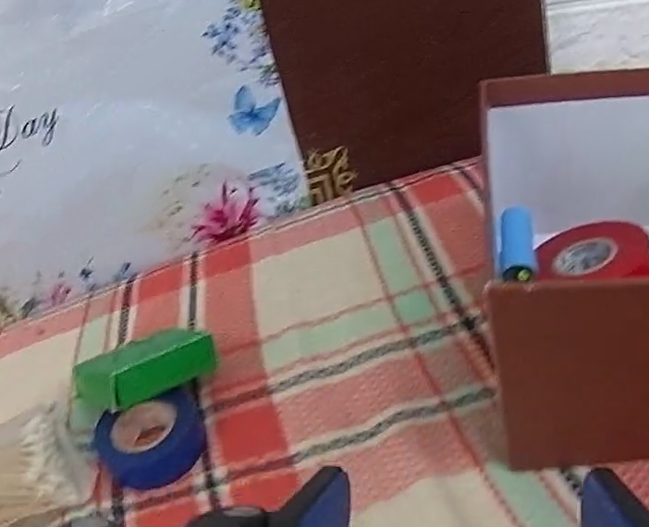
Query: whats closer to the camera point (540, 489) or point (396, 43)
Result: point (540, 489)
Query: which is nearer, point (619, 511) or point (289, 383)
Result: point (619, 511)
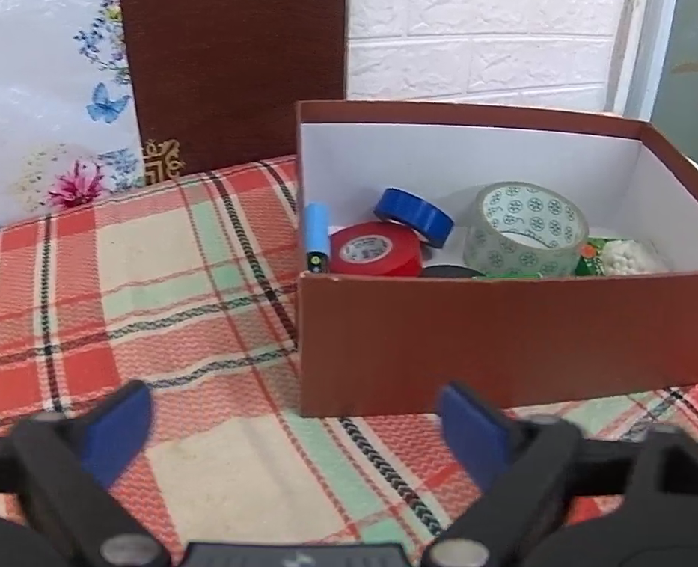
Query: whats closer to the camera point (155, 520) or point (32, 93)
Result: point (155, 520)
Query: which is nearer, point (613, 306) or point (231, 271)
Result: point (613, 306)
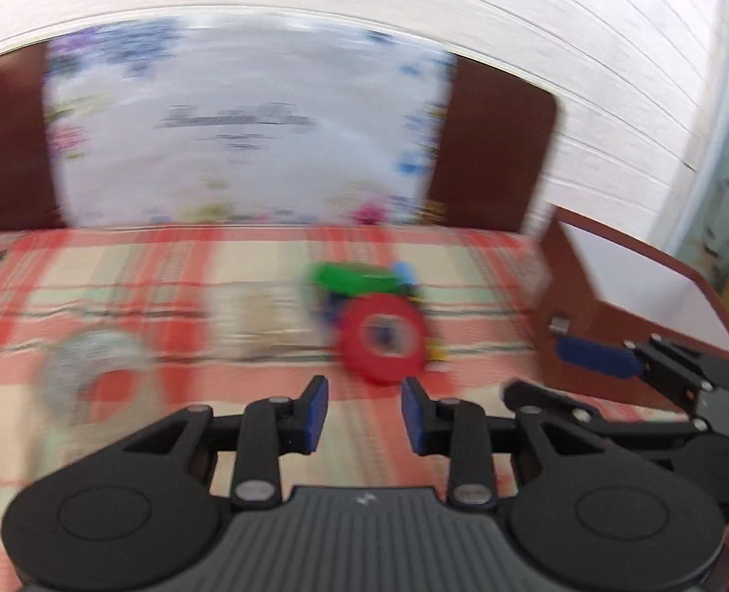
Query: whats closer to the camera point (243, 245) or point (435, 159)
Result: point (243, 245)
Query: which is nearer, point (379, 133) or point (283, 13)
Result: point (283, 13)
